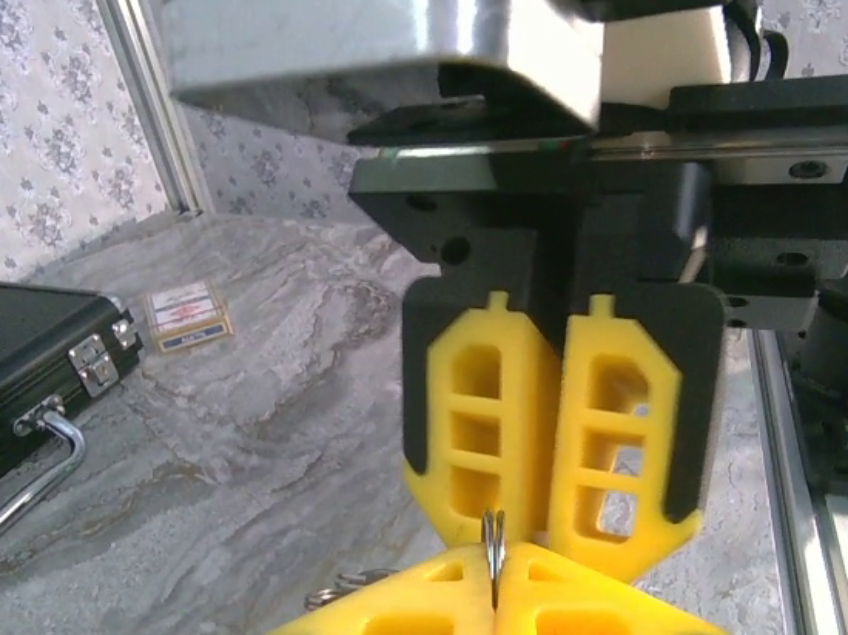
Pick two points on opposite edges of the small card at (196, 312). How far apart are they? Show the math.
Real span ≈ 5.8 cm
Edges: (152, 326), (222, 305)
Apparent span = sqrt((222 - 152)^2 + (326 - 305)^2) = 73 px
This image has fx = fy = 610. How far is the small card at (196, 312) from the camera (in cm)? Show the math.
Depth = focal length * real span / apparent span = 610 * 5.8 / 73 = 48.5 cm
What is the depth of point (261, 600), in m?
0.303
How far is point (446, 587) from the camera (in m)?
0.075
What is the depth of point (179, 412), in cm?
43.2
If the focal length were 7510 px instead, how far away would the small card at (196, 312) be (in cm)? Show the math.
Depth = focal length * real span / apparent span = 7510 * 5.8 / 73 = 596.7 cm
